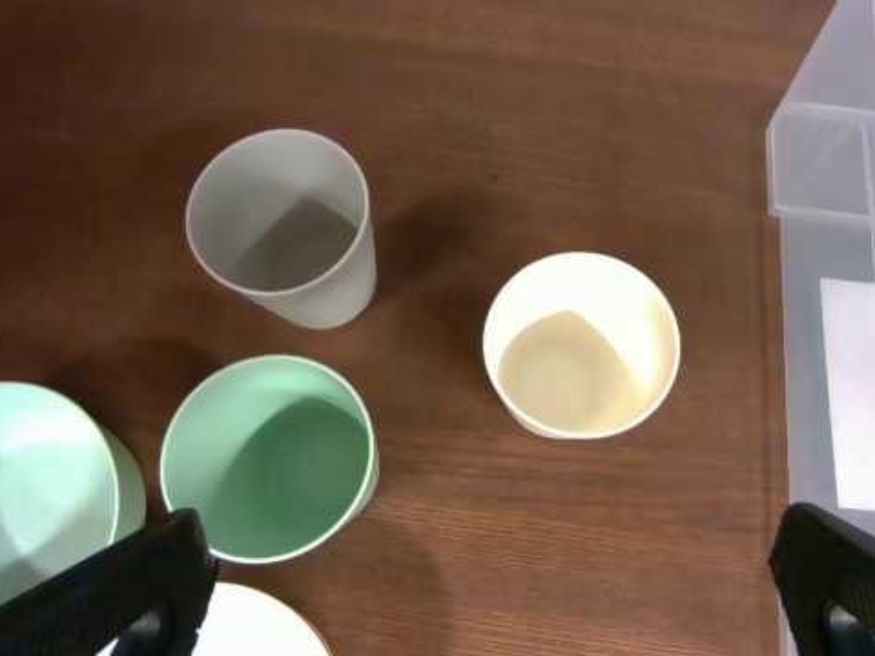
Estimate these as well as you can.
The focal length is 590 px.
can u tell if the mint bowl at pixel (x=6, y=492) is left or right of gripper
left
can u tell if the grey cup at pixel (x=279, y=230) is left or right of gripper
left
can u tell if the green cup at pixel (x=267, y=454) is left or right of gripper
left
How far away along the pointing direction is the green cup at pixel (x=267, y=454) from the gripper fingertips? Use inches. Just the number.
6.3
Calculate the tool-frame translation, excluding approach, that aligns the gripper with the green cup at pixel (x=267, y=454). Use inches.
left 4.4, down 4.3
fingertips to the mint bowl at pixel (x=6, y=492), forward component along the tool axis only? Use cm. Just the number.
15.0
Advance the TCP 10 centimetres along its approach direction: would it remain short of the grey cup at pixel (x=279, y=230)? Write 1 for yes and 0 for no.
1
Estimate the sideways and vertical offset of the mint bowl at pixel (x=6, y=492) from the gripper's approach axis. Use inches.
left 9.5, down 5.0
